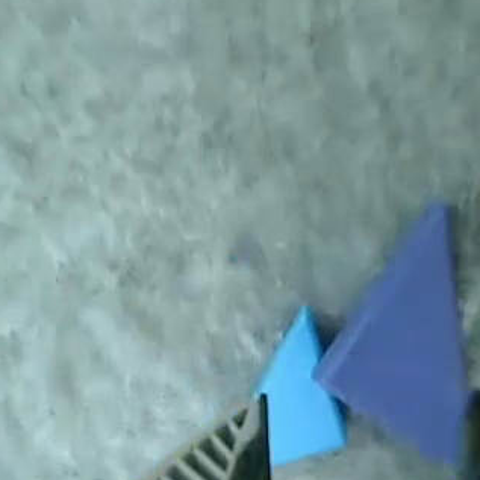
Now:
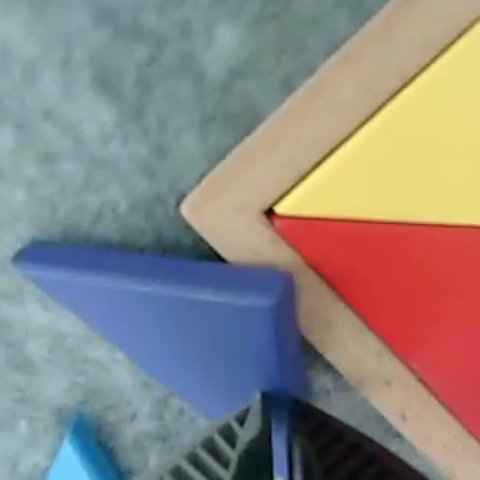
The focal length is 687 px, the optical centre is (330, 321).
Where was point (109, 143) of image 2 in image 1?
[445, 136]
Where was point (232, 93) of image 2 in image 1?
out of view
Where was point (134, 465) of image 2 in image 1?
[357, 403]
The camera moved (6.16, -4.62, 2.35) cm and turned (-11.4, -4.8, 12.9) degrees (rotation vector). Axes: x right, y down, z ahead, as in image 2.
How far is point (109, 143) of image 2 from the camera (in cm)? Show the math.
Same point in image 1: (445, 136)
Lens distortion: small
Without the rotation = (445, 136) rotated by (11.4, 4.8, -12.9) degrees = (452, -55)
Disparity in x = 452 - 109 = 343 px
Pixels from centre = 452 - 330 = 122 px
Depth = (focal length * move right - pixels from centre * move ahead) / disparity = (687 * 6.16 - 122 * 2.35) / 343 = (4231.92 - 286.7) / 343 = 3945.22 / 343 = 11.5 cm
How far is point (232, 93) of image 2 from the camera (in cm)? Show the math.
Same point in image 1: out of view, so can't triangulate
Estimated depth: about 11.2 cm
